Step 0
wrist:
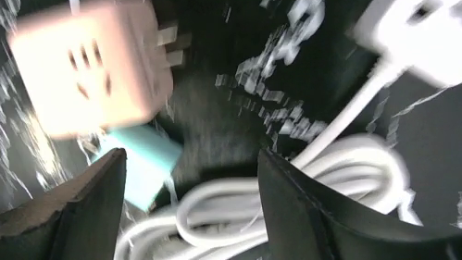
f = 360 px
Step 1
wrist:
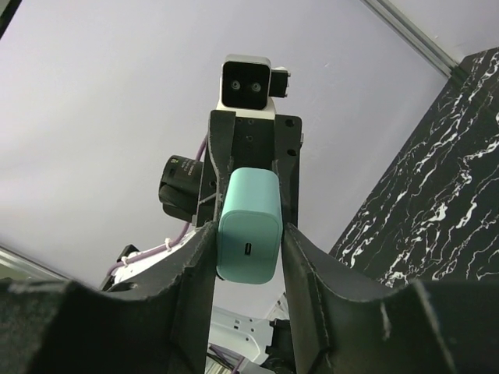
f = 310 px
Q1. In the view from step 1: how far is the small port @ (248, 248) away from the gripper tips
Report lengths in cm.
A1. 1.4 cm

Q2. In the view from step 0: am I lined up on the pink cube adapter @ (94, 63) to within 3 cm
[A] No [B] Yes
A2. [A] No

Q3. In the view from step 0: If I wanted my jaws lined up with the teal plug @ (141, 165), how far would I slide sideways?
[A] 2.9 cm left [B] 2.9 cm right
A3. [A] 2.9 cm left

